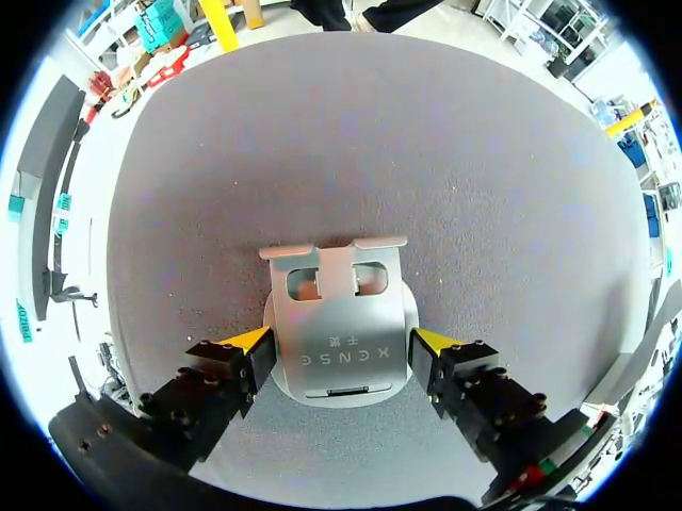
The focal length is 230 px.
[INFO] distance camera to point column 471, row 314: 11.4 centimeters
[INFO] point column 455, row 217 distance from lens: 11.9 centimeters
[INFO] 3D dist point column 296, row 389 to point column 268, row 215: 9.1 centimeters
